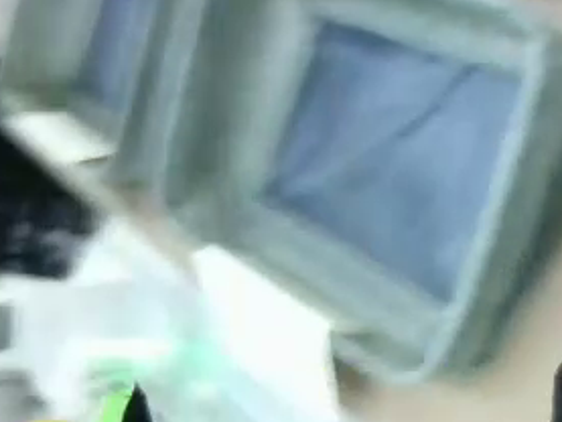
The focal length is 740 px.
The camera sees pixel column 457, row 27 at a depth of 0.47 meters.
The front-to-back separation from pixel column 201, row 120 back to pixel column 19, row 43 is 0.25 meters.
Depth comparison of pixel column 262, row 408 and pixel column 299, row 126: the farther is pixel column 262, row 408.
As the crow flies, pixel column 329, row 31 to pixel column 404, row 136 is 0.11 meters.
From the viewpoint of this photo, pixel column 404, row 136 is 0.53 meters away.
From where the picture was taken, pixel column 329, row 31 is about 0.58 meters away.
